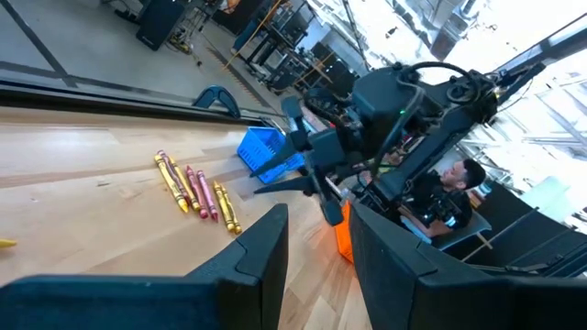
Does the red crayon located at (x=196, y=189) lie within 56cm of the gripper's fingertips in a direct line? Yes
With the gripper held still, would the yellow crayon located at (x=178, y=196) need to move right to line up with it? Yes
